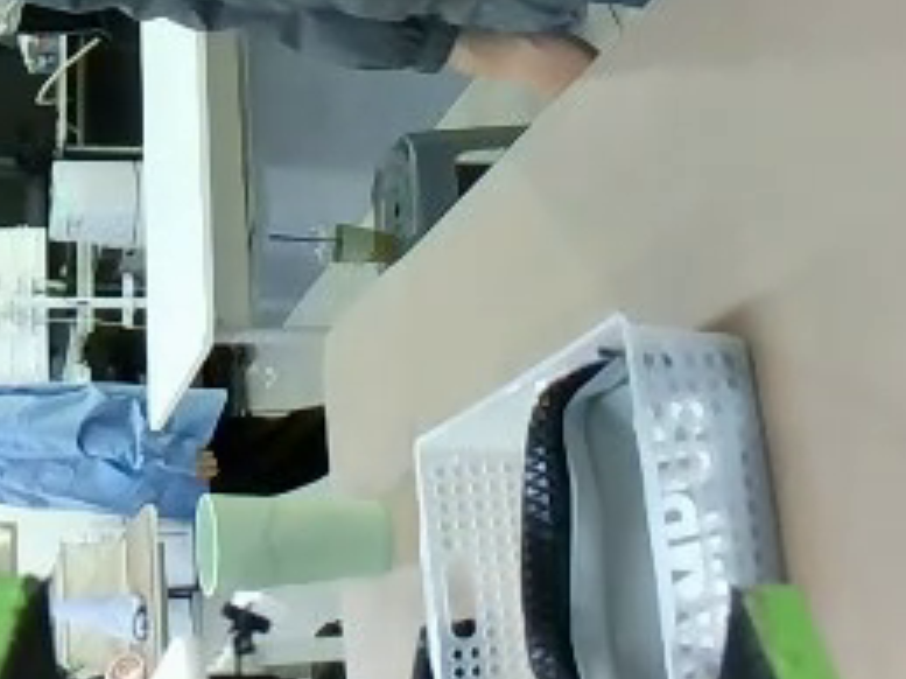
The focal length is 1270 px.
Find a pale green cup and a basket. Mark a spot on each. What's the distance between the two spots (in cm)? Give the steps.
Pale green cup: pixel (257, 540), depth: about 102.7 cm
Basket: pixel (708, 540), depth: about 53.0 cm
Difference across the image: about 25.3 cm
Depth difference = 102.7 - 53.0 = 49.7 cm
Total distance = sqrt(difference across the image^2 + depth difference^2) = sqrt(25.3^2 + 49.7^2) = 55.8 cm
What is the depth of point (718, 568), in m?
0.53
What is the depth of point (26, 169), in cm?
558.9
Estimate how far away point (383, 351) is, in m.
1.08
